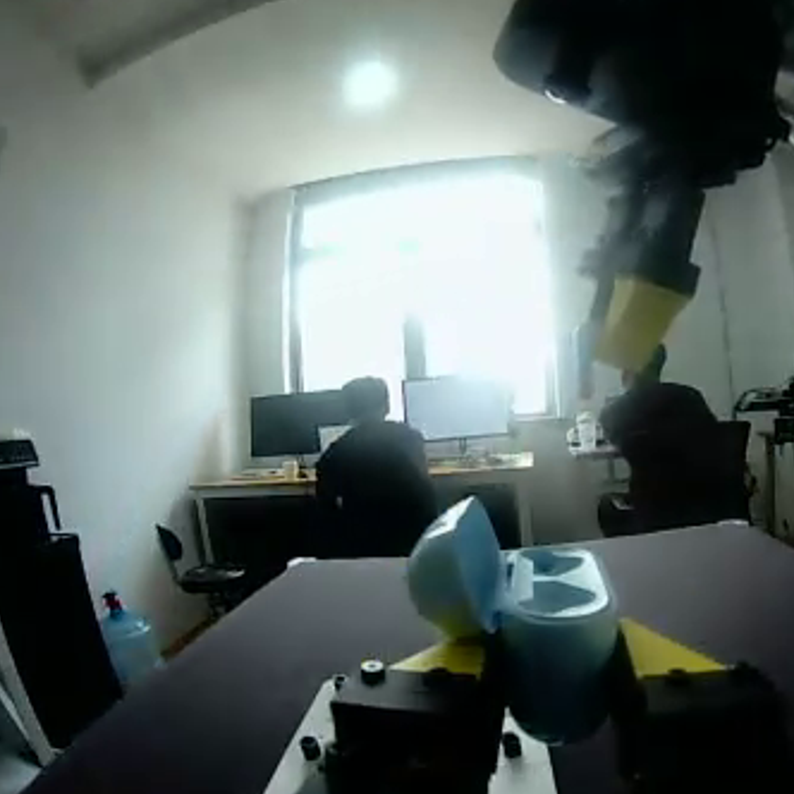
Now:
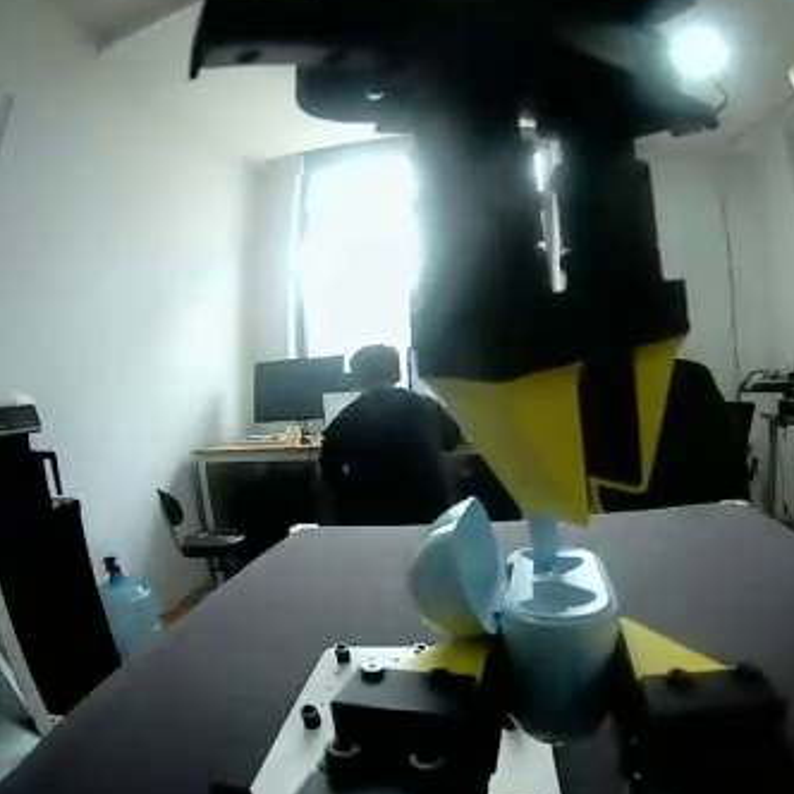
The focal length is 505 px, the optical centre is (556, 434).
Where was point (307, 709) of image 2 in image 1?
[306, 740]
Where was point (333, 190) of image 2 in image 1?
[326, 225]
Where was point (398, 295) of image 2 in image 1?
[392, 331]
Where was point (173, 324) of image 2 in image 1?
[168, 359]
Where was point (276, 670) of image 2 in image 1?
[276, 700]
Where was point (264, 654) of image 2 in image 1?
[264, 684]
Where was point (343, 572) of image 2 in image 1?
[342, 603]
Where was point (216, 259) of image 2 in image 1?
[210, 295]
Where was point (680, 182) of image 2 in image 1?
hidden
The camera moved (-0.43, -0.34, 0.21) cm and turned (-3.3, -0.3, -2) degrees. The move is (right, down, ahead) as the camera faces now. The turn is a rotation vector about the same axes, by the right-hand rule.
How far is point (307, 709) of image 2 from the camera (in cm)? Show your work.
Match in image 1: (306, 740)
Lens distortion: too large to triangulate
Estimated depth ≈ 24.0 cm
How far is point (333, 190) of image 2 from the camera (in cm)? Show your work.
Match in image 1: (326, 225)
Lens distortion: too large to triangulate
Estimated depth ≈ 263.0 cm
